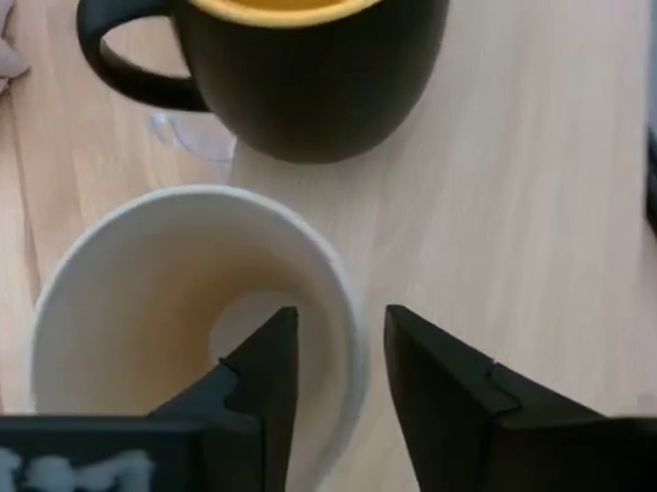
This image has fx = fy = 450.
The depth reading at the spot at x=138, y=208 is 4.2 inches.
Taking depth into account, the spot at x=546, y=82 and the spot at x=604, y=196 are 2.4 inches apart.
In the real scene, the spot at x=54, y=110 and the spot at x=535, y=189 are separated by 16.2 inches, point to point.
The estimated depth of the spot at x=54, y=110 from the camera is 15.6 inches.
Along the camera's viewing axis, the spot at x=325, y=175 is 8.5 inches out.
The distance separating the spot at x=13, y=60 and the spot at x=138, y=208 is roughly 16.2 inches.
